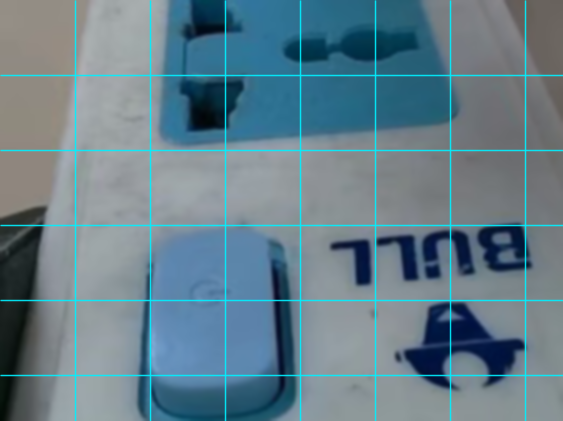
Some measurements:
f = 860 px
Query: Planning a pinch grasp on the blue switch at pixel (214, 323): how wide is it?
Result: ~1.0 centimeters.
